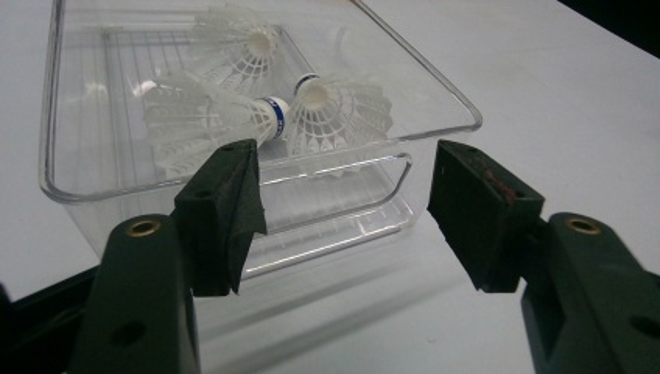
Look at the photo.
The camera is separated from the box at (436, 86) by 7 in.
Point (477, 231) and the box at (436, 86) sit about 4 in from each other.
The real-world distance between point (61, 306) and point (643, 156) is approximately 16 in.
From where the picture was taken, point (643, 156) is about 12 in away.
The distance between the lens and point (209, 257) is 3 in.
In the depth comparison of point (511, 21) and point (290, 25), the closer one is point (290, 25).
